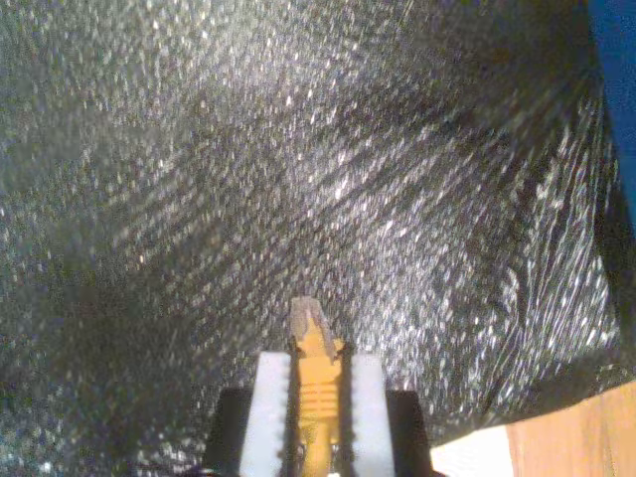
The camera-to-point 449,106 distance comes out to 366 mm.
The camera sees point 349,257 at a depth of 365 mm.
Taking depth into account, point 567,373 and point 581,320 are 34 mm apart.
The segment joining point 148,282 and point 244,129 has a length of 107 mm.
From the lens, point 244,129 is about 356 mm away.
